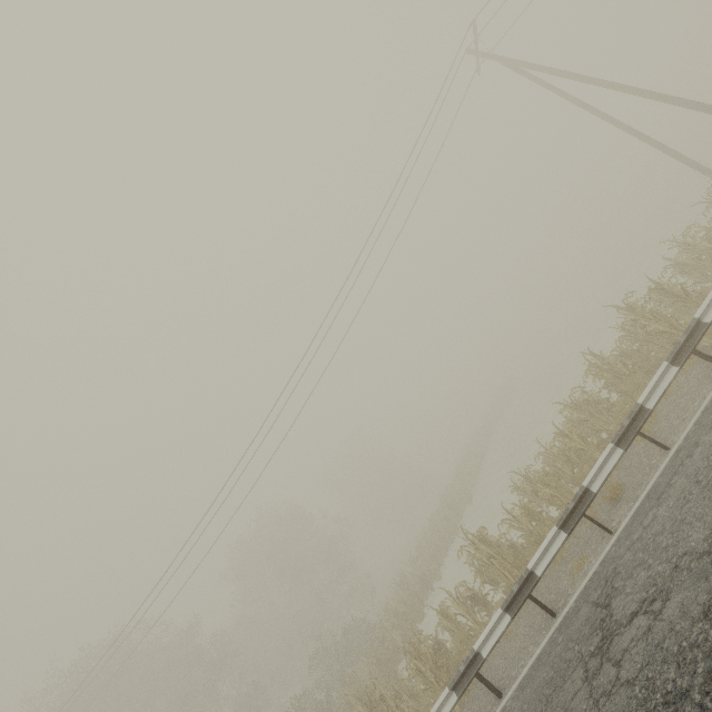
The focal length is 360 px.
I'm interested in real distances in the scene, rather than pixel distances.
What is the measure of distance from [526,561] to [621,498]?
324cm

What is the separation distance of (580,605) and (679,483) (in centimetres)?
276

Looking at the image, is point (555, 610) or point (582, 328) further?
point (582, 328)

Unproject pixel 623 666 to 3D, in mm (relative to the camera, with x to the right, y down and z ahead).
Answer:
(3452, 4012, 4594)

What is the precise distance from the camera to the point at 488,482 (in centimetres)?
2733

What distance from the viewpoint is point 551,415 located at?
2284 cm

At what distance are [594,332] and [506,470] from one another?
1148 cm

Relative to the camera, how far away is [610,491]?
780 centimetres

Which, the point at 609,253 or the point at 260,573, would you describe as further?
the point at 609,253

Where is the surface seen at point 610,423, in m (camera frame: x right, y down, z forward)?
(7.19, 1.90, 10.07)

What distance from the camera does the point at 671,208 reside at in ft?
87.9

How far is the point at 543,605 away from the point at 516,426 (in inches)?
1046

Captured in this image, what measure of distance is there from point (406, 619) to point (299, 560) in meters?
19.6

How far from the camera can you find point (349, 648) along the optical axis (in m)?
24.2

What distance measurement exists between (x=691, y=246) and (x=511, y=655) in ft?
40.4

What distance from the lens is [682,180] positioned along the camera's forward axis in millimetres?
30047

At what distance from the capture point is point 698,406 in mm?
7016

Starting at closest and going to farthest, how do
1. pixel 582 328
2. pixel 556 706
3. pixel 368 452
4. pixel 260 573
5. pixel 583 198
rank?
pixel 556 706 → pixel 582 328 → pixel 260 573 → pixel 368 452 → pixel 583 198

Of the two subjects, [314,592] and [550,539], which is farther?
[314,592]

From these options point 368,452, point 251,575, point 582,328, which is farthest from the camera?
point 368,452

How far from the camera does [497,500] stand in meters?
22.2
